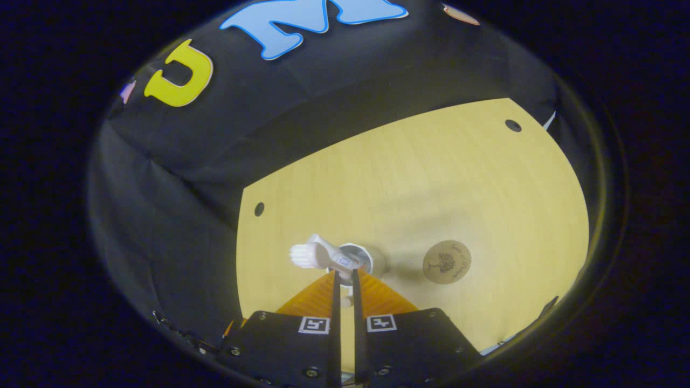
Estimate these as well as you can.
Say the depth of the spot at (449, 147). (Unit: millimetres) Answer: 349 millimetres
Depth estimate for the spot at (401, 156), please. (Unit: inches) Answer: 16.2 inches
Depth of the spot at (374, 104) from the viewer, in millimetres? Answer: 410 millimetres
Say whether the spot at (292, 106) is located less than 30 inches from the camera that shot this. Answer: Yep
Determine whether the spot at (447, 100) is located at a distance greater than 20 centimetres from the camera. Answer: Yep
